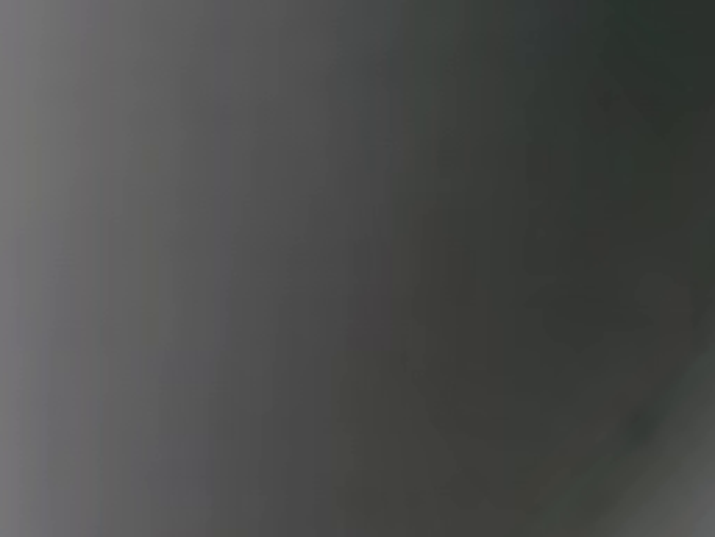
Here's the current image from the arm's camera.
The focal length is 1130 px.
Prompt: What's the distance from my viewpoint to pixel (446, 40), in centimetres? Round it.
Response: 5 cm

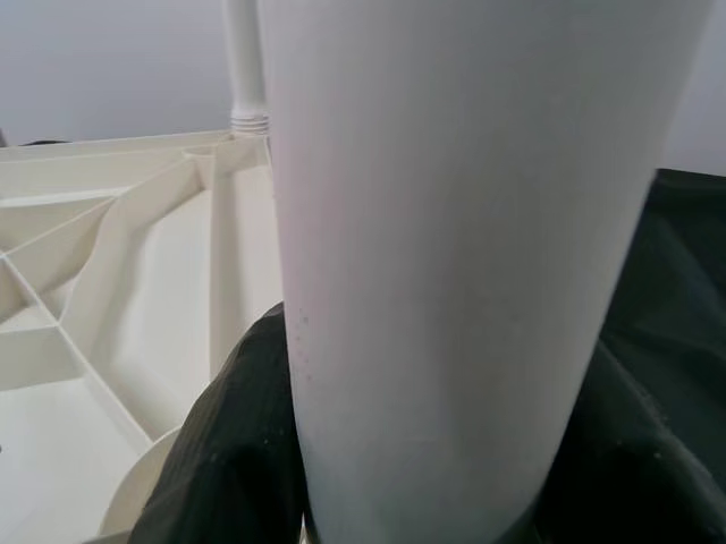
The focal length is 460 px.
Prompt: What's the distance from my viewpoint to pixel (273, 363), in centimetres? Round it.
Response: 6 cm

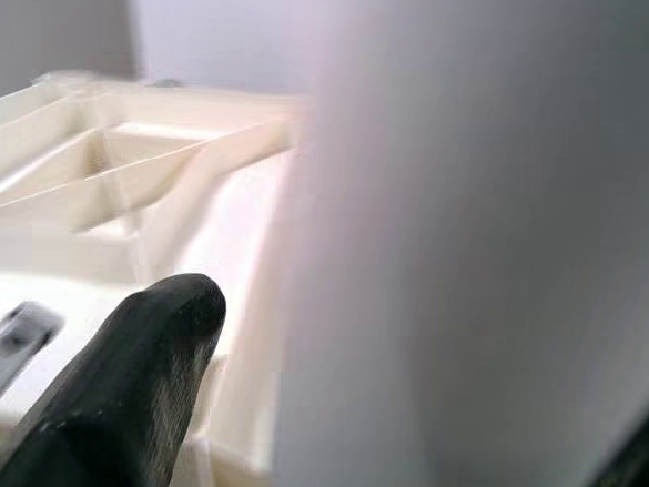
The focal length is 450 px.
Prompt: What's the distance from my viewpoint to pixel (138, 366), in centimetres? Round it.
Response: 6 cm

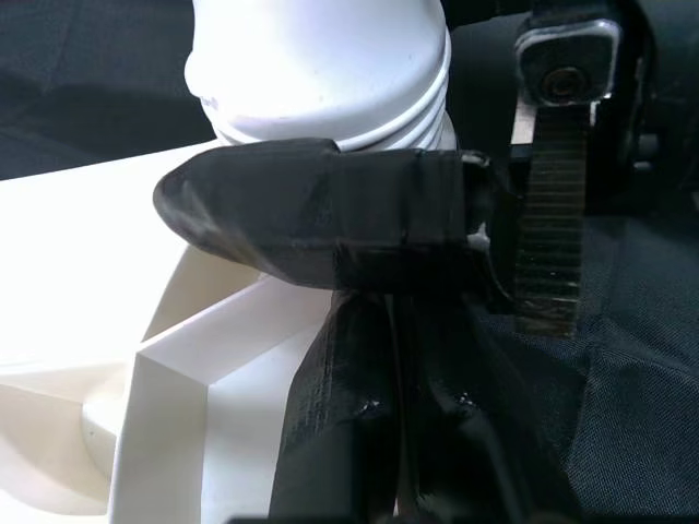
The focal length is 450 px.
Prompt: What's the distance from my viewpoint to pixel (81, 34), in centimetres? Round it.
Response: 25 cm

